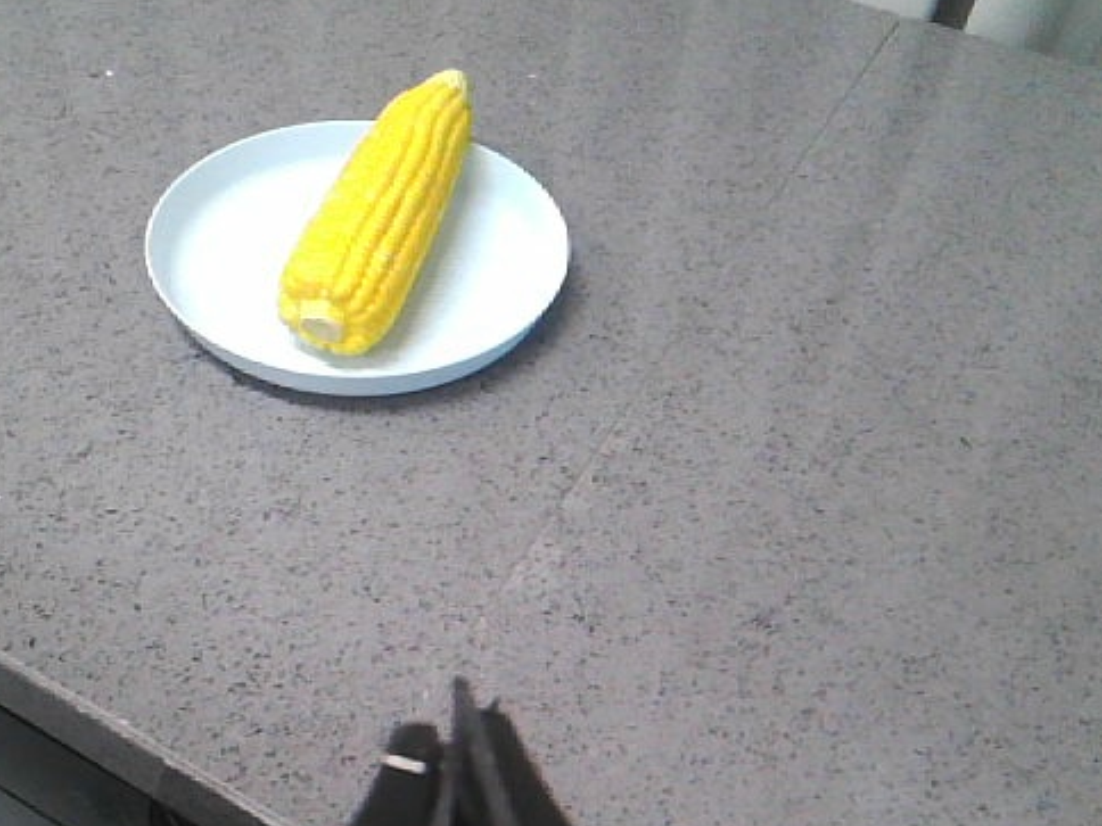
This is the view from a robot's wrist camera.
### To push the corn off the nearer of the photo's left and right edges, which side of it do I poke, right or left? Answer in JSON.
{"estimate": "right"}

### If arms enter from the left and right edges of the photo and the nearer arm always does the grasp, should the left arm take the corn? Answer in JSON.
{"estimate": "yes"}

